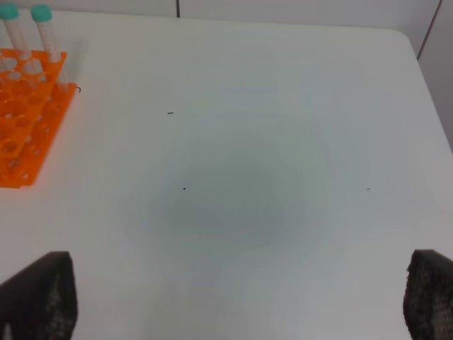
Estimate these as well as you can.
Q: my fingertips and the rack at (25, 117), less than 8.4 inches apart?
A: No
